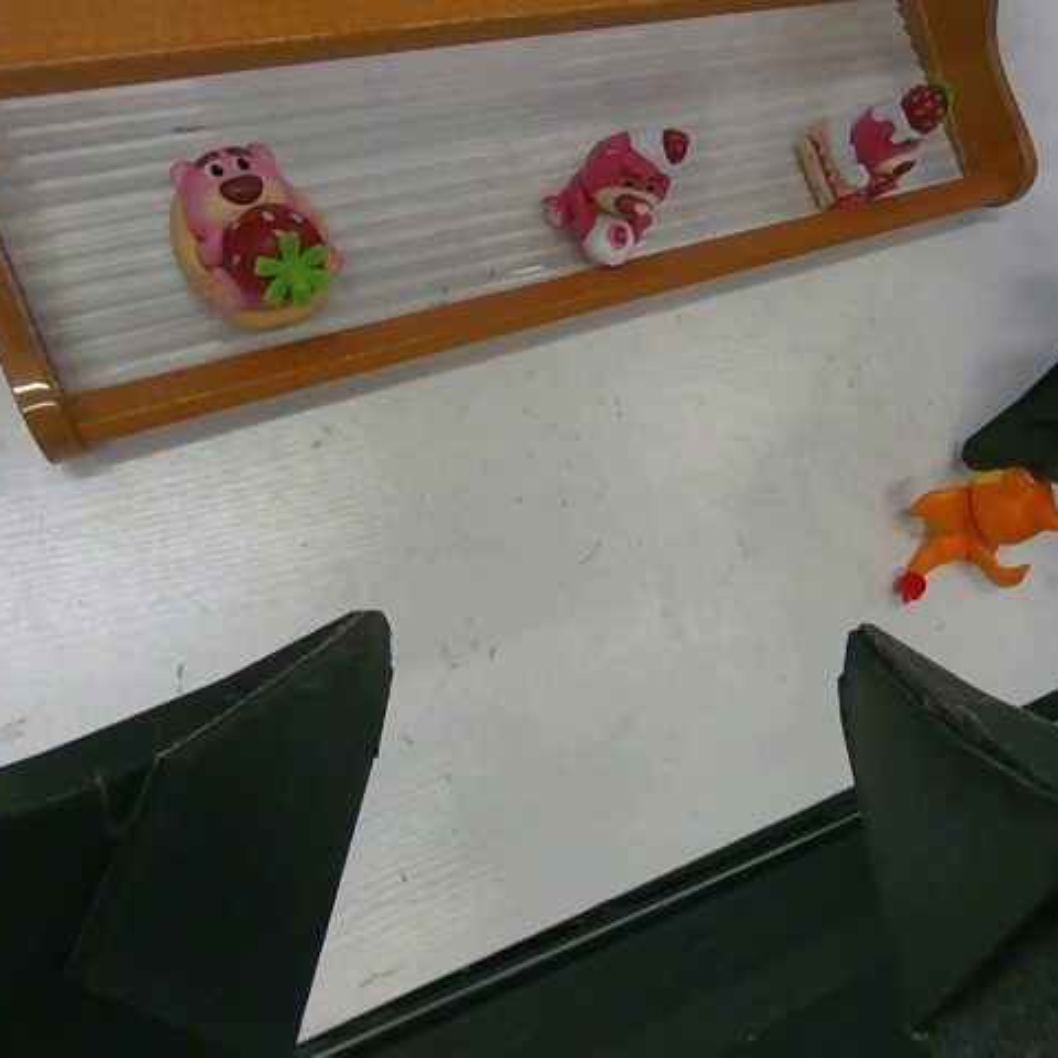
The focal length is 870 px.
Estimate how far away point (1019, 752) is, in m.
0.09
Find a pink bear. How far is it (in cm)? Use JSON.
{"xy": [228, 181], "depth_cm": 28.5}
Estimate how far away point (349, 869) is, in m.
0.32
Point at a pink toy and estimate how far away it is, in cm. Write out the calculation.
Position in the image: (609, 203)
Opposite edges: (576, 239), (674, 128)
Apparent size = sqrt((674 - 576)^2 + (239 - 128)^2) = 148 px
Physical size ≈ 6.1 cm
Distance from the camera = focal length * physical size / apparent size = 870 * 6.1 / 148 = 35.9 cm
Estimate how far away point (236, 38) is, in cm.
18.9
